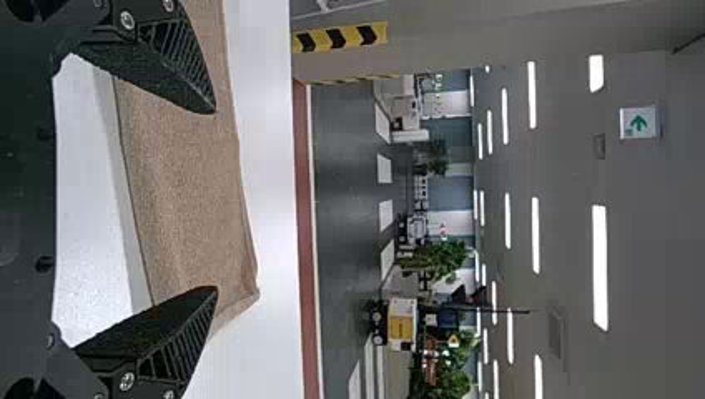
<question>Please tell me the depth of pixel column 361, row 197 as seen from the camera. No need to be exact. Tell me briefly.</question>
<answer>Maybe 5.2 meters.</answer>
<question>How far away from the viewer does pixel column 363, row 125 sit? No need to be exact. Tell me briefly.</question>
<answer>Close to 5.6 meters.</answer>
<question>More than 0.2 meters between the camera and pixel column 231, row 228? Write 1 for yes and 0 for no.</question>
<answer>1</answer>
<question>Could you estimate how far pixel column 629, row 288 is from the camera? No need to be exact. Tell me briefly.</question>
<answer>3.1 meters.</answer>
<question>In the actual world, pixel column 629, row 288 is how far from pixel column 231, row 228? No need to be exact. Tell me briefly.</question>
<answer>approx 3.8 meters</answer>
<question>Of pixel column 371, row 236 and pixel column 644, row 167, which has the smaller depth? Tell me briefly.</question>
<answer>Pixel column 644, row 167 is in front.</answer>
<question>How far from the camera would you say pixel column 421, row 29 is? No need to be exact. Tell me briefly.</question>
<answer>Approximately 2.0 meters.</answer>
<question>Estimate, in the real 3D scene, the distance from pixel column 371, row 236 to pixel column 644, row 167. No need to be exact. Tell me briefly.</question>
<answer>Estimated: 3.7 meters.</answer>
